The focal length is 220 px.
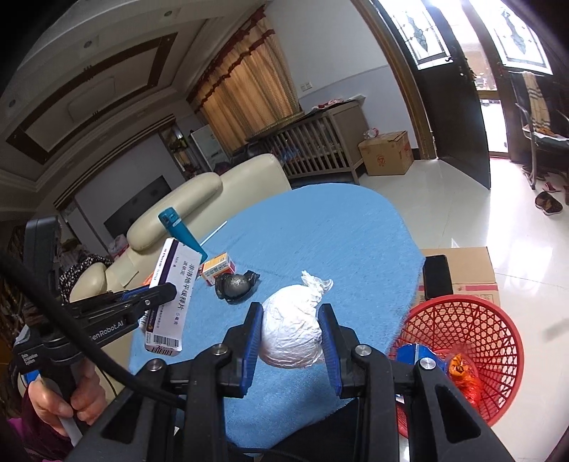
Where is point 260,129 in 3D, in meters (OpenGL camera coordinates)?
(-0.464, 2.043, -3.259)

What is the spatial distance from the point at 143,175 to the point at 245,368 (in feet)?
15.998

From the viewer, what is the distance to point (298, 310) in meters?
0.114

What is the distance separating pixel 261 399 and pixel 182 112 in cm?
537.9

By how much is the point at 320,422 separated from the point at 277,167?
1160 millimetres

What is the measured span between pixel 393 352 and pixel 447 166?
7.323ft

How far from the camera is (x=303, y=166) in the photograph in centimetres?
247.8

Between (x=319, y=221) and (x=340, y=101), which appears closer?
(x=319, y=221)

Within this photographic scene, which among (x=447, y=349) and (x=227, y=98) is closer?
(x=447, y=349)

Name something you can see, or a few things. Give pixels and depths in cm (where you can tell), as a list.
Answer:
- red mesh basket (473,320)
- crumpled white paper ball (292,328): 10.9 cm
- sofa (200,192): 90.6 cm

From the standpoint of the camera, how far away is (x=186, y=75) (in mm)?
2858

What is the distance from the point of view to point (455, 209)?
1.186 metres

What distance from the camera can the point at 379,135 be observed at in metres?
2.045

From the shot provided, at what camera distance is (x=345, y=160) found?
2020 millimetres

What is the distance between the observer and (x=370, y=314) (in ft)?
0.951

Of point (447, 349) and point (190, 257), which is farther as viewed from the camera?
point (447, 349)

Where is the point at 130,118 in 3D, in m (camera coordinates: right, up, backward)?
(-3.150, 2.643, -2.912)

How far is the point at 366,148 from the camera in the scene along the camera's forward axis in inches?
76.63
